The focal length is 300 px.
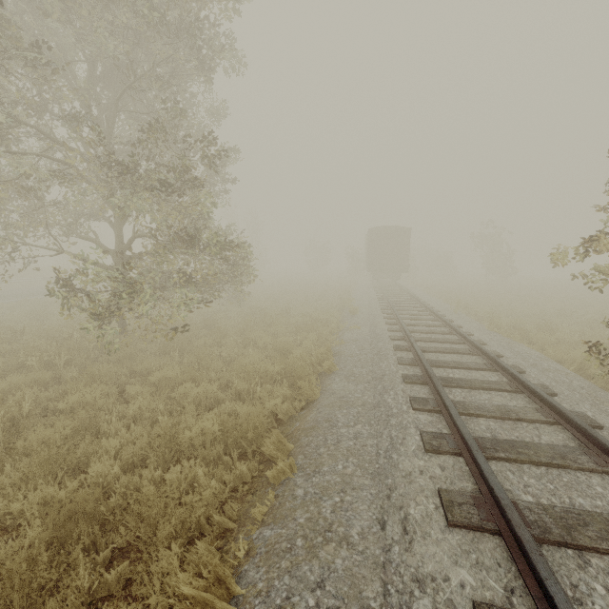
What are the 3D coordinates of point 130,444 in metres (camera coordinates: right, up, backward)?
(-2.49, -2.01, -4.36)

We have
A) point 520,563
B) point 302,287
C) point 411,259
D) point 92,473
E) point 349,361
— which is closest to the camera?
point 520,563

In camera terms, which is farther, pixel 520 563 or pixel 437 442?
pixel 437 442

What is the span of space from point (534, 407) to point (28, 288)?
1242 inches

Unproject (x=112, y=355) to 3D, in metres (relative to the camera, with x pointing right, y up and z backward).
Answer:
(-5.26, -1.40, -8.35)

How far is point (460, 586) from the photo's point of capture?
2.17 meters

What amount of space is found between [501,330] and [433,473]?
342 inches

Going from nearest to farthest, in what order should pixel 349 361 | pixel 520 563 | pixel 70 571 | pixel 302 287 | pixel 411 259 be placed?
pixel 520 563 → pixel 70 571 → pixel 349 361 → pixel 302 287 → pixel 411 259

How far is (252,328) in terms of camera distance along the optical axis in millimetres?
11219

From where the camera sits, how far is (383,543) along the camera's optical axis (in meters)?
2.65

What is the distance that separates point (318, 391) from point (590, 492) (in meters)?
3.68

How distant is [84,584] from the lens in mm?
2572

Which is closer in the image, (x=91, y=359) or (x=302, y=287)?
(x=91, y=359)

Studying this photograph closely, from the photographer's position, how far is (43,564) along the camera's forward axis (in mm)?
2461

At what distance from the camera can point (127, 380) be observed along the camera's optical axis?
698 cm

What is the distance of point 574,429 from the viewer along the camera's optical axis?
4031 millimetres

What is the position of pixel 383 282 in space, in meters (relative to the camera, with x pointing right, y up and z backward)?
(7.65, 2.18, -29.66)

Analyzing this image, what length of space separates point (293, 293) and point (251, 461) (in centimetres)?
1617

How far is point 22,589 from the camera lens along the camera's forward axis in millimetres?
2359

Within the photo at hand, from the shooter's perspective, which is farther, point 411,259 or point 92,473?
point 411,259

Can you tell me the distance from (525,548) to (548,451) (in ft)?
6.24

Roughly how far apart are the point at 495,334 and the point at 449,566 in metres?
9.60
